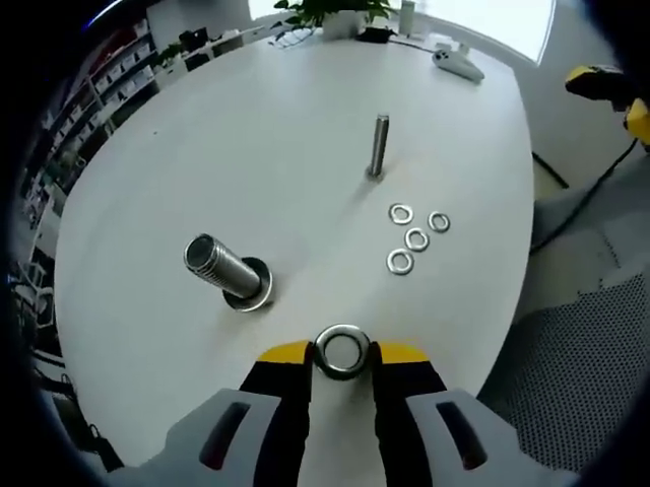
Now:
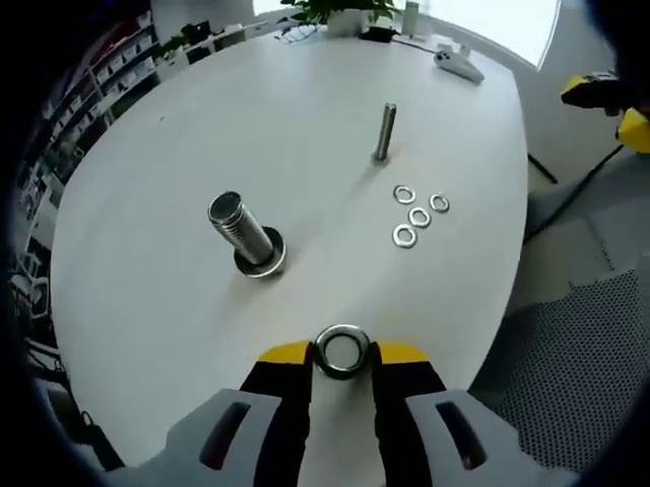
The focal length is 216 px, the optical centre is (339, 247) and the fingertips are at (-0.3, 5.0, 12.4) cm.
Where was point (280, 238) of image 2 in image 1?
[266, 269]
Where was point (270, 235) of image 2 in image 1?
[255, 267]
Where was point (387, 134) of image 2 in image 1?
[381, 147]
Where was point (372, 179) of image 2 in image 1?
[366, 195]
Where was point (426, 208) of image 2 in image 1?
[424, 228]
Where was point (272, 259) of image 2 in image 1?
[260, 291]
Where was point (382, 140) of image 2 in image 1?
[375, 155]
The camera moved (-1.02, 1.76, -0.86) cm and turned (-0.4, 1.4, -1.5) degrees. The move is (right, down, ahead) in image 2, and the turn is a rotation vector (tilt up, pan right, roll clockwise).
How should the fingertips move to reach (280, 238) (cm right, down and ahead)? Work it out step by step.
Same point in image 1: (266, 269)
Lens distortion: small
Corrected for the turn = (266, 269) rotated by (0.4, -1.4, 1.5) degrees = (260, 266)
Disparity in y = 266 - 238 = 28 px
Pixels from centre = 266 - 247 = 19 px
Depth = (focal length · move down - pixels from centre · move ahead) / disparity = (216 · 1.76 - 19 · (-0.86)) / 28 = (380.16 - (-16.34)) / 28 = 396.5 / 28 = 14.2 cm
Right of the camera = (x - centre x) · depth / focal length = (280 - 339) · 14.2 / 216 = -3.9 cm
Down from the camera = (y - centre y) · depth / focal length = (238 - 247) · 14.2 / 216 = -0.6 cm
From the fingertips = (right, down, depth) - fingertips = (-3.9, -0.6, 14.2) - (-0.3, 5.0, 12.4) = (-3.6, -5.6, 1.8) cm
Would closing now pinch that exact spot? no
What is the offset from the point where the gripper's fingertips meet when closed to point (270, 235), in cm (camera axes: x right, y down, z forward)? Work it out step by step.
Same point in image 1: (255, 267)
Lens distortion: small
Corrected for the turn = (255, 267) rotated by (0.4, -1.4, 1.5) degrees = (248, 263)
Disparity in y = 263 - 235 = 28 px
Pixels from centre = 263 - 247 = 16 px
Depth = (focal length · move down - pixels from centre · move ahead) / disparity = (216 · 1.76 - 16 · (-0.86)) / 28 = (380.16 - (-13.76)) / 28 = 393.92 / 28 = 14.1 cm
Right of the camera ≈ -4.7 cm
Down from the camera ≈ -0.8 cm
From the fingertips = (right, down, depth) - fingertips = (-4.7, -0.8, 14.1) - (-0.3, 5.0, 12.4) = (-4.4, -5.8, 1.7) cm
Would closing now pinch that exact spot? no
